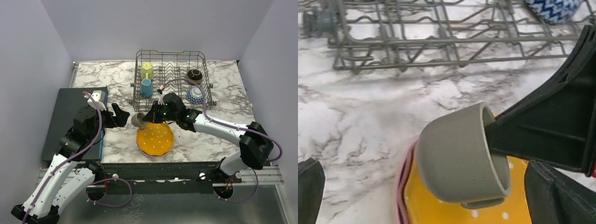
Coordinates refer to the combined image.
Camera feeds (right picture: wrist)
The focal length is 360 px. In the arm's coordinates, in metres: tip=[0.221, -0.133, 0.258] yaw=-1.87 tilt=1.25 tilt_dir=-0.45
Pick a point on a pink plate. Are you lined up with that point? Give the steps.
Pink plate: pixel (401, 208)
Going straight down, the gripper lands at: (329, 217)
Offset right in the image: about 0.059 m
Offset up in the image: about 0.008 m
Image right, in the arm's axes = (cos(yaw), sin(yaw)) = (cos(-1.87), sin(-1.87)) = (-0.295, -0.956)
Image up, in the arm's axes = (-sin(yaw), cos(yaw)) = (0.956, -0.295)
Move = offset right * image right + offset up * image up = 0.059 * (-0.295, -0.956) + 0.008 * (0.956, -0.295) = (-0.010, -0.059) m
Target = tip + move = (0.221, -0.133) + (-0.010, -0.059) = (0.211, -0.192) m
Distance to move = sqrt((-0.010)^2 + (-0.059)^2) = 0.060 m
Lined up (within 0.02 m)? 0.060 >= 0.02, so no
